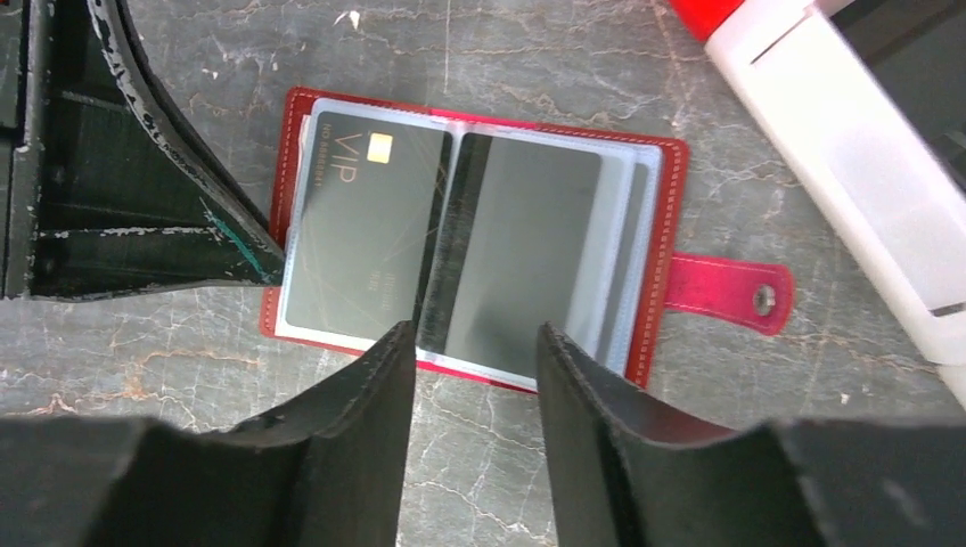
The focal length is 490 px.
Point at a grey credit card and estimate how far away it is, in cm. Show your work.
Pixel: (377, 165)
Edges: (347, 334), (383, 121)
Apparent size = √((383 - 347)² + (334 - 121)²) = 216 px
Actual size ≈ 8.6 cm
Depth = focal length · actual size / apparent size = 490 · 8.6 / 216 = 19.5 cm
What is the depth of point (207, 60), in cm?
22.8
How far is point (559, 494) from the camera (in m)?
0.100
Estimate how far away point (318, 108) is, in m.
0.196
